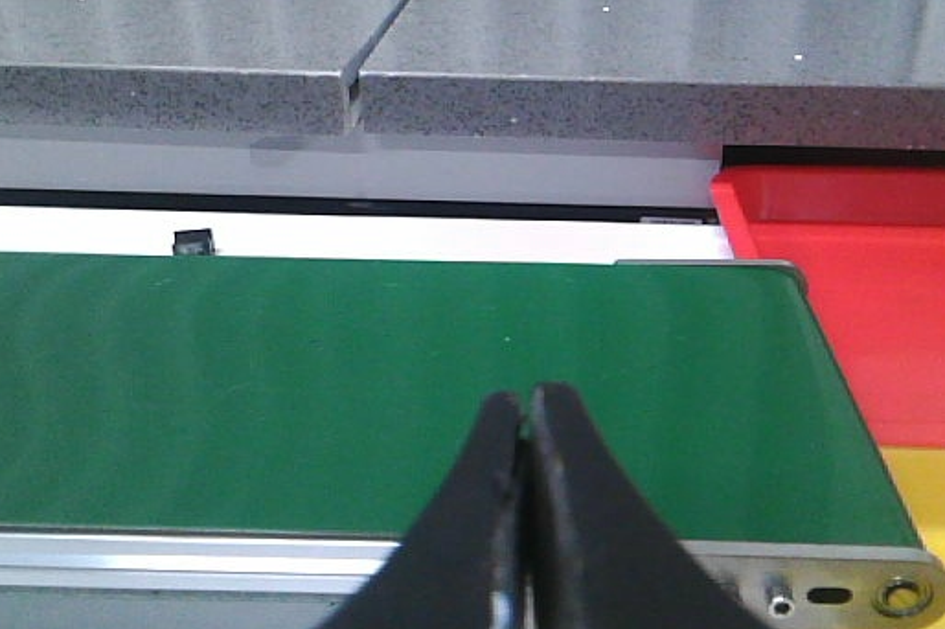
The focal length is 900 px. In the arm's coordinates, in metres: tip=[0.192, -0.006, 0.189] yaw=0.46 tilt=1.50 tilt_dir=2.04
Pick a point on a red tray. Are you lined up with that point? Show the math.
Red tray: at (933, 297)
Going straight down, the gripper lands: below the picture
Error right in the picture ≈ 0.205 m
Error up in the picture ≈ 0.332 m
Picture right, in the arm's axes = (cos(yaw), sin(yaw)) = (cos(0.46), sin(0.46)) = (0.896, 0.444)
Picture up, in the arm's axes = (-sin(yaw), cos(yaw)) = (-0.444, 0.896)
Move = error right × picture right + error up × picture up = 0.205 × (0.896, 0.444) + 0.332 × (-0.444, 0.896) = (0.036, 0.388) m
New position = tip + move = (0.192, -0.006) + (0.036, 0.388) = (0.228, 0.382) m
Length of the move = √(0.036² + 0.388²) = 0.390 m
Lined up (within 0.02 m)? 0.390 ≥ 0.02, so no
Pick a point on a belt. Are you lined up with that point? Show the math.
Belt: at (364, 381)
Going straight down, the gripper lands: below the picture
Error right in the picture ≈ -0.062 m
Error up in the picture ≈ 0.163 m
Picture right, in the arm's axes = (cos(yaw), sin(yaw)) = (cos(0.46), sin(0.46)) = (0.896, 0.444)
Picture up, in the arm's axes = (-sin(yaw), cos(yaw)) = (-0.444, 0.896)
Move = error right × picture right + error up × picture up = -0.062 × (0.896, 0.444) + 0.163 × (-0.444, 0.896) = (-0.128, 0.119) m
New position = tip + move = (0.192, -0.006) + (-0.128, 0.119) = (0.064, 0.113) m
Length of the move = √((-0.128)² + 0.119²) = 0.175 m
Lined up (within 0.02 m)? 0.175 ≥ 0.02, so no
